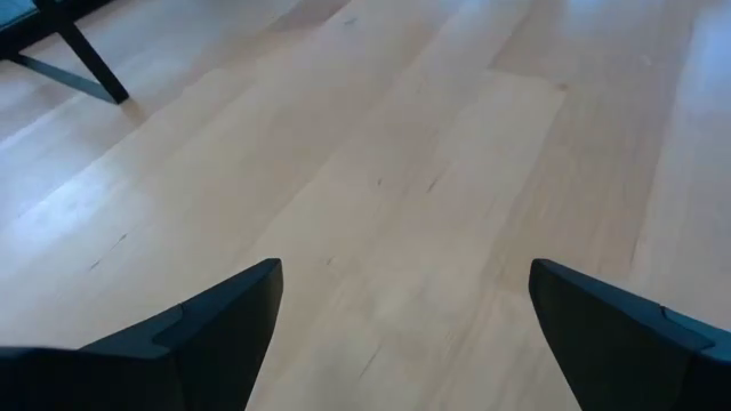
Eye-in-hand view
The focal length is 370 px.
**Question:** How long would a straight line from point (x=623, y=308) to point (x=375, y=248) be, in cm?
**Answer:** ~10 centimetres

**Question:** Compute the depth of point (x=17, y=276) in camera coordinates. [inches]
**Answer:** ~7 inches

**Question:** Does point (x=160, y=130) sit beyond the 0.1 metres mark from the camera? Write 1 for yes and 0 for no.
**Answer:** 1

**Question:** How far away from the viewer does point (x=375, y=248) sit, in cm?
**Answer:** ~16 centimetres

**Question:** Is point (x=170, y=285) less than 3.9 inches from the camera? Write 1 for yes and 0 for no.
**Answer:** 0

